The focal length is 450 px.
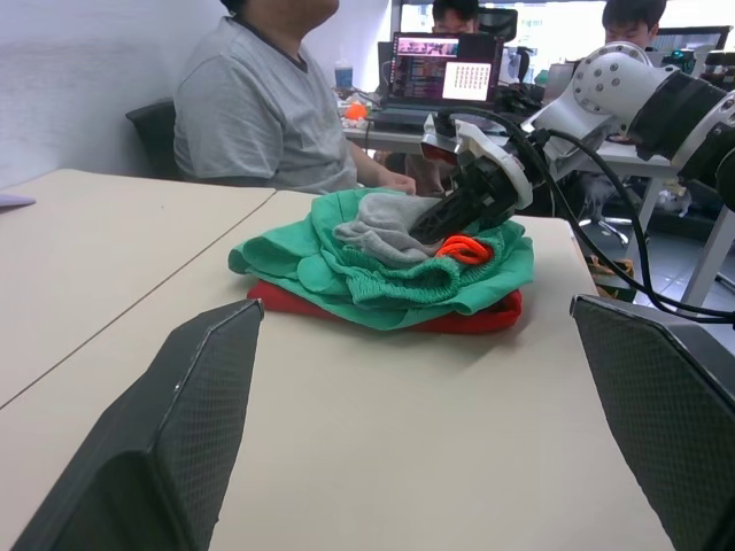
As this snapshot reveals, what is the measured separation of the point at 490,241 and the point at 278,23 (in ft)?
2.165

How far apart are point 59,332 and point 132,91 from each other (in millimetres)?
648

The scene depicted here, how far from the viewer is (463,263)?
14.29 inches

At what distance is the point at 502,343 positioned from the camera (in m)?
0.342

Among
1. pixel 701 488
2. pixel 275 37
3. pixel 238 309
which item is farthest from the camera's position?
pixel 275 37

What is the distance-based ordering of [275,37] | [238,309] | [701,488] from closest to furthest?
[701,488]
[238,309]
[275,37]

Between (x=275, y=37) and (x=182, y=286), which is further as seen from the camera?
(x=275, y=37)

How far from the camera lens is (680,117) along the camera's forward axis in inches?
13.46

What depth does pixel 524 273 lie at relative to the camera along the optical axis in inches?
14.10

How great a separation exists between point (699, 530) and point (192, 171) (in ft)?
2.782

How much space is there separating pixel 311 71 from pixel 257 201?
39.1 cm

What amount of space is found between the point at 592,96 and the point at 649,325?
14.49 inches

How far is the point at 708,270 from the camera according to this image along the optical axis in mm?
1121

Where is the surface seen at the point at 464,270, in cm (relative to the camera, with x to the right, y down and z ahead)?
(8.0, -0.3, 36.6)

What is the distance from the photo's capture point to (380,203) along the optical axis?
0.426 m

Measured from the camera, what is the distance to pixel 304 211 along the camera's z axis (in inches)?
23.21

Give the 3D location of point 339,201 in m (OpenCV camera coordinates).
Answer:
(-0.026, -0.073, 0.451)

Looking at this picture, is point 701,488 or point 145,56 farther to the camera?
point 145,56

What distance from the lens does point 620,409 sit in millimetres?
83

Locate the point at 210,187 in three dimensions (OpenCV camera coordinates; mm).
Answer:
(-236, -133, 689)

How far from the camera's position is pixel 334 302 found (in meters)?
0.366

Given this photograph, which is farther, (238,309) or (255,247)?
(255,247)

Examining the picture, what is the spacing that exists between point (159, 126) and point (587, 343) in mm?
923
